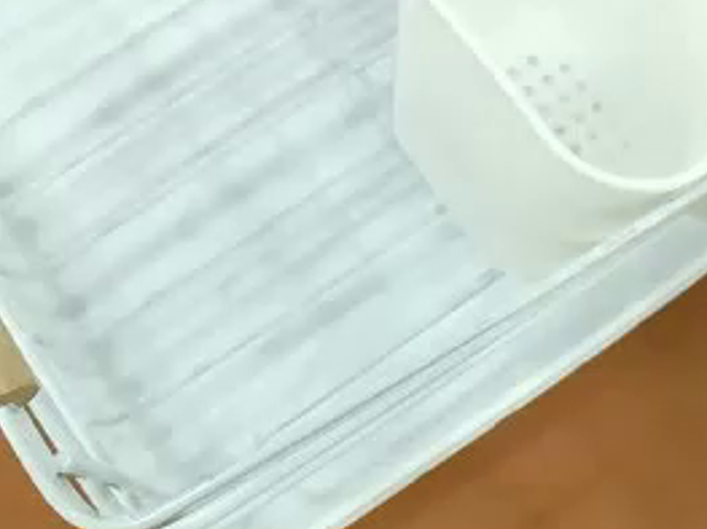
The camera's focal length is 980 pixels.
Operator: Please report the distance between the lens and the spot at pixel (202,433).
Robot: 0.29 m
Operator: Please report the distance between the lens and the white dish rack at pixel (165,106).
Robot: 0.31 m
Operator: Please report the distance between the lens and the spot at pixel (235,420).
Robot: 0.29 m
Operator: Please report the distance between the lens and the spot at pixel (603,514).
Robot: 0.28 m
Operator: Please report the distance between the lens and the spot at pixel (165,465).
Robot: 0.28 m
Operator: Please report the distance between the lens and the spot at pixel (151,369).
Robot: 0.29 m
